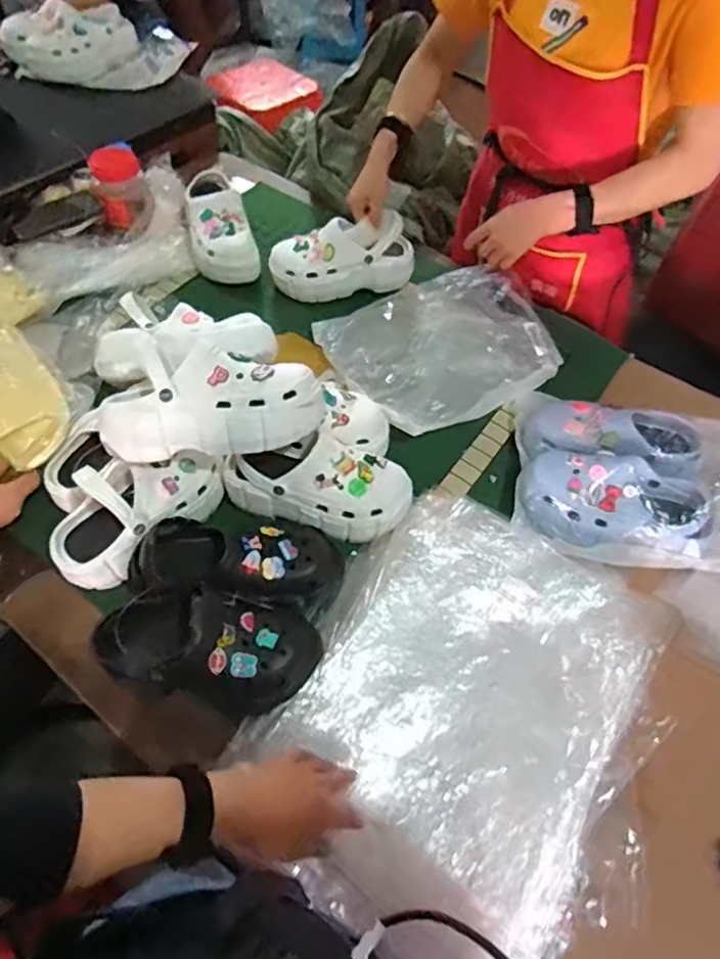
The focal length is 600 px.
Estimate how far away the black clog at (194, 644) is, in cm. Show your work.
Edge pixels: (99, 622), (311, 676)
Real span ≈ 24.6 cm
Apparent span = sqrt((311 - 99)^2 + (676 - 622)^2) = 219 px
Distance = focal length * real span / apparent span = 600 * 24.6 / 219 = 67.4 cm
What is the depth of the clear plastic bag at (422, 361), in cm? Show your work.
Edge pixels: (346, 385), (533, 308)
Real span ≈ 32.6 cm
Apparent span = sqrt((533 - 346)^2 + (385 - 308)^2) = 202 px
Distance = focal length * real span / apparent span = 600 * 32.6 / 202 = 96.8 cm
